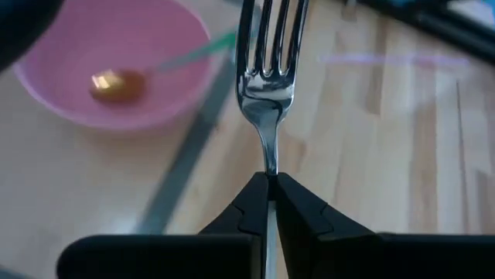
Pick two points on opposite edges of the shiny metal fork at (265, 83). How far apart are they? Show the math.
Actual size ≈ 2.3 cm
Edges: (236, 79), (293, 88)
Size in pixels = sqrt((293 - 236)^2 + (88 - 79)^2) = 58 px
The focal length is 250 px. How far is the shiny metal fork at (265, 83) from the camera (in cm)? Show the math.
Distance = focal length * actual size / size in pixels = 250 * 2.3 / 58 = 9.9 cm
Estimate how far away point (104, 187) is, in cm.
23.1
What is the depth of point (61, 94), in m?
0.224
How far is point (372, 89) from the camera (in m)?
0.359
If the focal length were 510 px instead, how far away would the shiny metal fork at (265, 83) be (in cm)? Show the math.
Distance = focal length * actual size / size in pixels = 510 * 2.3 / 58 = 20.2 cm
